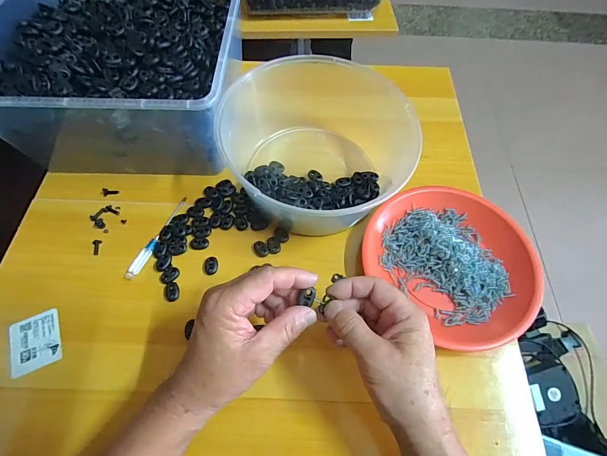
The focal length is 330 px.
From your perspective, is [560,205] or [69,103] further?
[560,205]

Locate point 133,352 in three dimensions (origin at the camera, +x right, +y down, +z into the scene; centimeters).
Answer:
(-17.9, 13.1, 35.1)

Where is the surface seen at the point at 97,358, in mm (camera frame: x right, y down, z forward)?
(-215, 136, 349)

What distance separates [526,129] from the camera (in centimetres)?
134.5

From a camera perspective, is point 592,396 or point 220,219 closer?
point 220,219

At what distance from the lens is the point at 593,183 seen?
1.188 m

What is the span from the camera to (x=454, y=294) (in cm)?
37.7

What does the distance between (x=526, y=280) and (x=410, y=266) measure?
0.124 meters

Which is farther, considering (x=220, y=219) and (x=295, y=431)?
(x=220, y=219)

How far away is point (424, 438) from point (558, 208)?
53.73 inches

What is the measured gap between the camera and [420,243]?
39.6cm

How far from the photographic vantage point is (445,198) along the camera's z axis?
1.393ft

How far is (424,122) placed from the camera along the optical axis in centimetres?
53.8

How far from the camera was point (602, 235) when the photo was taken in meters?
1.171

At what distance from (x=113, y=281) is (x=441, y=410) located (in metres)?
0.363

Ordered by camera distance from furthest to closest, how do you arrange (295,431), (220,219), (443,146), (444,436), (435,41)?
(435,41)
(443,146)
(220,219)
(295,431)
(444,436)

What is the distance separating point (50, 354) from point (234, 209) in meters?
0.249

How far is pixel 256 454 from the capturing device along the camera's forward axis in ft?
1.006

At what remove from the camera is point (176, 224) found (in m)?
0.415

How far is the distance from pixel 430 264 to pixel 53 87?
0.483 m

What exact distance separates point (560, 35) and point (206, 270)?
1.890 metres

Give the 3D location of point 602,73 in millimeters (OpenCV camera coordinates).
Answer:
(1140, -589, 1274)

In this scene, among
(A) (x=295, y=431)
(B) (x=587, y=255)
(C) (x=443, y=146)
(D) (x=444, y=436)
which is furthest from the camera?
(B) (x=587, y=255)
